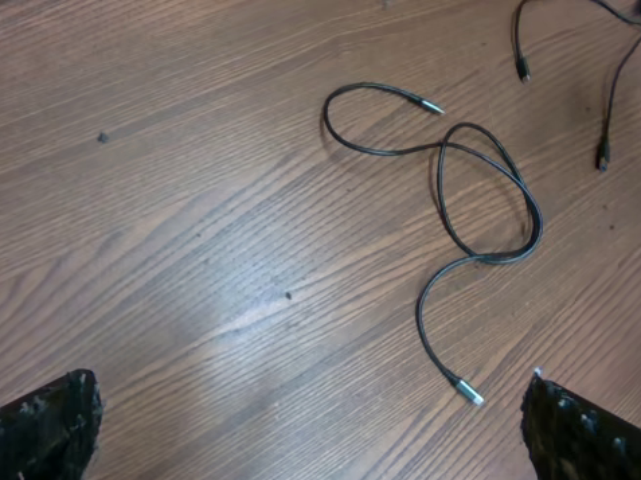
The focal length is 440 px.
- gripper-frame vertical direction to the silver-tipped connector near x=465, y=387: down
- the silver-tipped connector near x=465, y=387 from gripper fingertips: 38.3 centimetres
